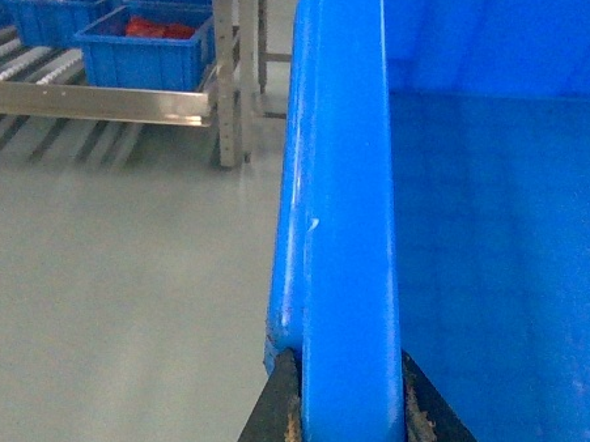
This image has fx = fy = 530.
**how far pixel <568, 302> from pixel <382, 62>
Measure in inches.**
Around 8.0 inches

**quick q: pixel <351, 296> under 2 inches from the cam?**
No

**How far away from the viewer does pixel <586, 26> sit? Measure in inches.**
Around 10.6 inches

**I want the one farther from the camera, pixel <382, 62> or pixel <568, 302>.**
Pixel <568, 302>

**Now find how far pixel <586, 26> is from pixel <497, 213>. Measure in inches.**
Around 4.0 inches

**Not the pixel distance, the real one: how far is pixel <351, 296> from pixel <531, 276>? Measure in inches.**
Around 8.4 inches

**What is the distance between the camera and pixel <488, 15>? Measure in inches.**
Around 10.5 inches

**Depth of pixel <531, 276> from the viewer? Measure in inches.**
Around 10.6 inches

